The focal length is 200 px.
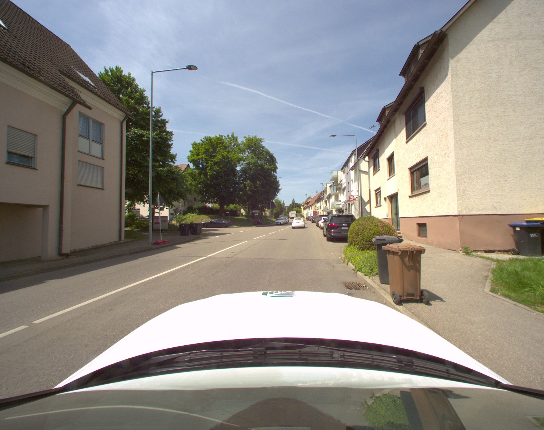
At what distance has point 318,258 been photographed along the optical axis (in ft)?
24.6

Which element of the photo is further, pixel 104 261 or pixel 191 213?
pixel 191 213

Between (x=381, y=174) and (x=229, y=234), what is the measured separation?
14.0 metres

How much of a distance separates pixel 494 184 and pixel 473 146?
1.35 metres

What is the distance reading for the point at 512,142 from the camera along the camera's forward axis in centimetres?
639

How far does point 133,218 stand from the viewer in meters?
23.2

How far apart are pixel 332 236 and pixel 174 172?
46.4 feet

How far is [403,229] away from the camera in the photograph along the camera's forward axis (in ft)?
36.7

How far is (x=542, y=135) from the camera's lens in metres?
6.28

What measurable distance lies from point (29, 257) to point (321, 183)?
52.8 m

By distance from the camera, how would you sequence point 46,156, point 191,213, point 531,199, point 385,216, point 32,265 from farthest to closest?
point 191,213 > point 385,216 > point 46,156 > point 32,265 > point 531,199

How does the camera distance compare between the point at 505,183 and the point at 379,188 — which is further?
the point at 379,188

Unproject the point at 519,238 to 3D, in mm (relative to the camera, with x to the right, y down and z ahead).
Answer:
(7034, 707, 5883)

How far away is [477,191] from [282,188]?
43.9 m

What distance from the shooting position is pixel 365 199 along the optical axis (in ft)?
71.5

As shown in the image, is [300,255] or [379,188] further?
[379,188]

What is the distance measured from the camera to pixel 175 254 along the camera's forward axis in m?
8.73

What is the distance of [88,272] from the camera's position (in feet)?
19.3

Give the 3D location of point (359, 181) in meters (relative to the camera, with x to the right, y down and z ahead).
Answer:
(9.11, -3.50, 22.23)

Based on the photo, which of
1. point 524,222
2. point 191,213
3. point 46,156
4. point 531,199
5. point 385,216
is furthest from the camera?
point 191,213

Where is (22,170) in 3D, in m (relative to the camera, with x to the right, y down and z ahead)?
(-9.42, -1.59, 7.57)

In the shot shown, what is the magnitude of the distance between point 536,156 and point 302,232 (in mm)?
14502

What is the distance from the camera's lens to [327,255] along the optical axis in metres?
7.99
